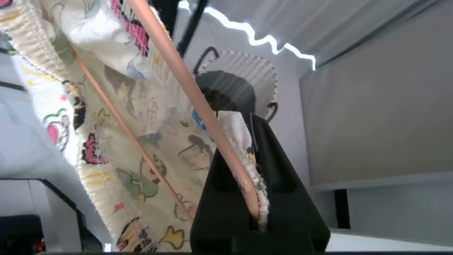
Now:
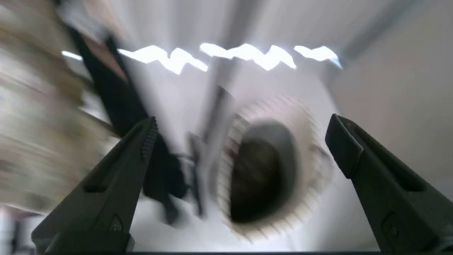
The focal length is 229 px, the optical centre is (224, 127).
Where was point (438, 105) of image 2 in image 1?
[377, 118]
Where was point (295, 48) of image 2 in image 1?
[285, 45]
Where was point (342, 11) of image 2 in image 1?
[333, 23]
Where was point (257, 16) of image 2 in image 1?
out of view
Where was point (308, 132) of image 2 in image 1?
[270, 92]
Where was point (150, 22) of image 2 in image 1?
out of view
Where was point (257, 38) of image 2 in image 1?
[255, 18]
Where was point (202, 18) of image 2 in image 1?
out of view
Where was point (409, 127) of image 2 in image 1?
[351, 132]
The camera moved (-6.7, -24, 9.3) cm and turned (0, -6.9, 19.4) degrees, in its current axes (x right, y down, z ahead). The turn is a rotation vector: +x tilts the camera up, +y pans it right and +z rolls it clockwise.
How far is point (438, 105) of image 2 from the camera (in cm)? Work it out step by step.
Same point in image 1: (377, 118)
Lens distortion: too large to triangulate
Depth ≈ 99.0 cm
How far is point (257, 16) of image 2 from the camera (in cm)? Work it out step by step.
Same point in image 1: out of view, so can't triangulate
Depth ≈ 124.3 cm
